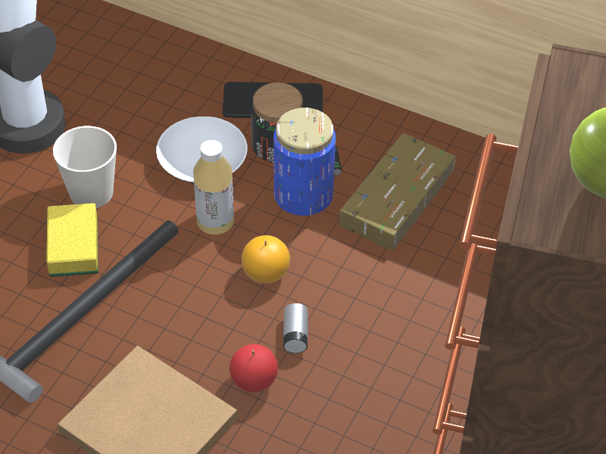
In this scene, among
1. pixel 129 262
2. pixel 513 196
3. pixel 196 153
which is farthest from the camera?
pixel 196 153

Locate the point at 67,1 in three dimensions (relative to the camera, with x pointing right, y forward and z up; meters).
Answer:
(-0.395, 2.417, 0.378)

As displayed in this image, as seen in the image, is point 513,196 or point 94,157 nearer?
point 513,196

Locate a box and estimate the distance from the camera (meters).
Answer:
(147, 412), 1.864 meters

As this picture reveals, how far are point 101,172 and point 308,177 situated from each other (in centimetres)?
29.5

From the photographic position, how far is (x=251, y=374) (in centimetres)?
187.1

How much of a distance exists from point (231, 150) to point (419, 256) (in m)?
0.341

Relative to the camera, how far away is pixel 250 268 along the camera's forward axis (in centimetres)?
199.5

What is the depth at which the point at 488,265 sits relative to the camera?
6.747ft

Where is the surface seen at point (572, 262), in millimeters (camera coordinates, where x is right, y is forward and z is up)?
(231, 1233, -30)

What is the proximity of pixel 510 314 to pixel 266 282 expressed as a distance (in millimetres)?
740

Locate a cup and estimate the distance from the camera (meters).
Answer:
[87, 157], 2.129 meters

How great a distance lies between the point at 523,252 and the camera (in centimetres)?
124.0

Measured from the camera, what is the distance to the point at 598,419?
139.4 cm

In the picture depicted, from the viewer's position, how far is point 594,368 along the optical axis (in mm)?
1335

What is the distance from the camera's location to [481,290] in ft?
6.650

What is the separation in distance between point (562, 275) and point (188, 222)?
37.05 inches

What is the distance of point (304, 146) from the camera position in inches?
78.89

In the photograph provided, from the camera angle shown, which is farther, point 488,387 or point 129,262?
point 129,262
